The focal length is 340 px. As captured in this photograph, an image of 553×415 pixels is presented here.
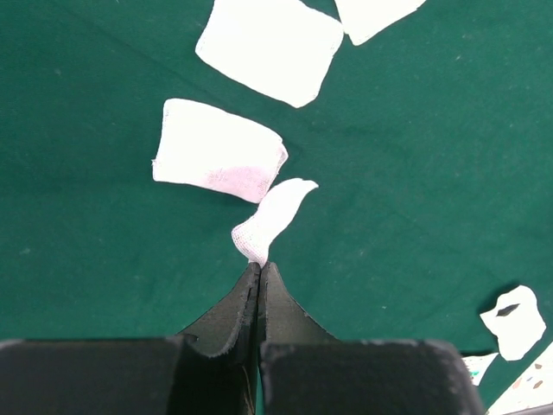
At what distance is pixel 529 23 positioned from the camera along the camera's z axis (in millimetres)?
217

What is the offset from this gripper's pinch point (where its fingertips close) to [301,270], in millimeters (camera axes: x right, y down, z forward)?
(23, 20, 100)

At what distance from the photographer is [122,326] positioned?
9.00 inches

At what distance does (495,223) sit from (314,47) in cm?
21.4

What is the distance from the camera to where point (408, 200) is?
248 mm

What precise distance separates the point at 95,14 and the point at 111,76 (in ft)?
0.091

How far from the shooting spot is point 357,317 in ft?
0.929

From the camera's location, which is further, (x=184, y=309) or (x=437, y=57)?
(x=184, y=309)

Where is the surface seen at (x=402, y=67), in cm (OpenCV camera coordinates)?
(7.4, -8.8, 20.7)

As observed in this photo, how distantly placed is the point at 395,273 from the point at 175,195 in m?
0.183

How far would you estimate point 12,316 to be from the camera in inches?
8.13

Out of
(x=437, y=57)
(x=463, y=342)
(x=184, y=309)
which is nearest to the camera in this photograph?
(x=437, y=57)

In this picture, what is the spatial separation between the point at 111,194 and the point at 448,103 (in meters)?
0.223

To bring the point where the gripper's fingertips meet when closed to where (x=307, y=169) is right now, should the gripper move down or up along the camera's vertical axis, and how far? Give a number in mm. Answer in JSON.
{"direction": "up", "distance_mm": 50}

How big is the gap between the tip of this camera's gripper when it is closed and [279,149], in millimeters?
82

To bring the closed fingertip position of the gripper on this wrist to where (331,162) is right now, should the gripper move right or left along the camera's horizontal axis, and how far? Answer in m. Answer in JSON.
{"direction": "right", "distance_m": 0.040}

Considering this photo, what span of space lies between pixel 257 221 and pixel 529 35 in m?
0.221

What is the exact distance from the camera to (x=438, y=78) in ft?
0.709

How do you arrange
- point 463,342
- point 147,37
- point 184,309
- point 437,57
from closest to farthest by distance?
1. point 147,37
2. point 437,57
3. point 184,309
4. point 463,342

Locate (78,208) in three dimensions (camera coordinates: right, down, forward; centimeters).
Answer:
(-11.7, -0.1, 19.1)

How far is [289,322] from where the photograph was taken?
82mm

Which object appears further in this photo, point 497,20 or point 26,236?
point 497,20

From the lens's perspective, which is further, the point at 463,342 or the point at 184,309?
the point at 463,342

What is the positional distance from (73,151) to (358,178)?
0.564ft

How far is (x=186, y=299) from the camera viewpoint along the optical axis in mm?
233

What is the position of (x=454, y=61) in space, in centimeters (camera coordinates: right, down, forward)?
(11.1, -9.6, 21.5)

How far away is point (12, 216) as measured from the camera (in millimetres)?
184
